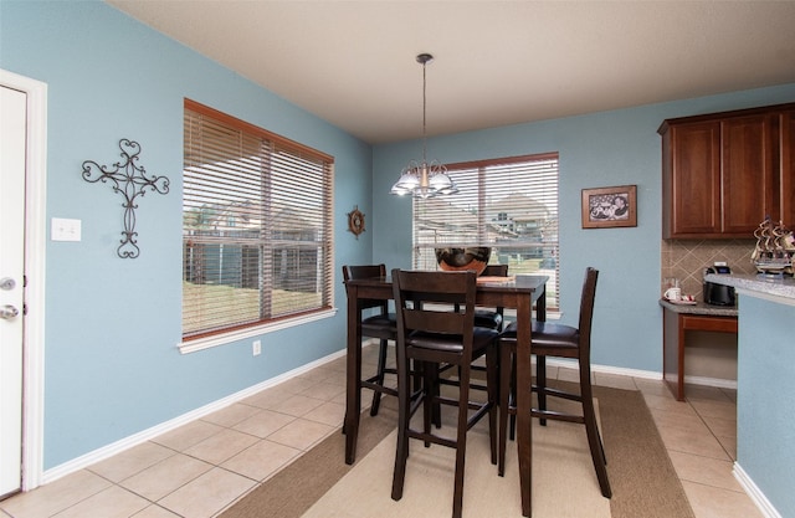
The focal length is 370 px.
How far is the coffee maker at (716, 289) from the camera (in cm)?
303.1
